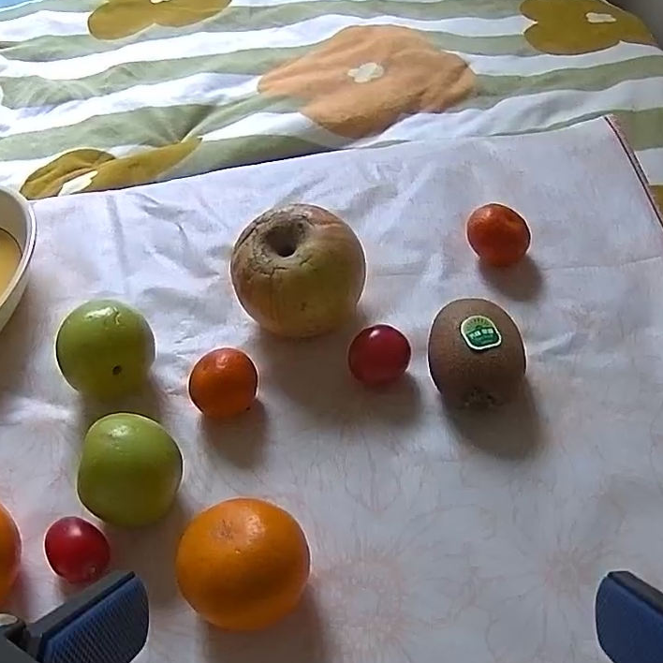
To sit at the horizontal centre of the frame, the red fruit located at x=75, y=545 should move right.
The horizontal direction the red fruit located at x=75, y=545 must move in the image to reach the larger orange located at x=242, y=557 is right.
To be in the horizontal centre of the wrist-camera image, the pale cloth located at x=439, y=641 would need to be nudged to the left.
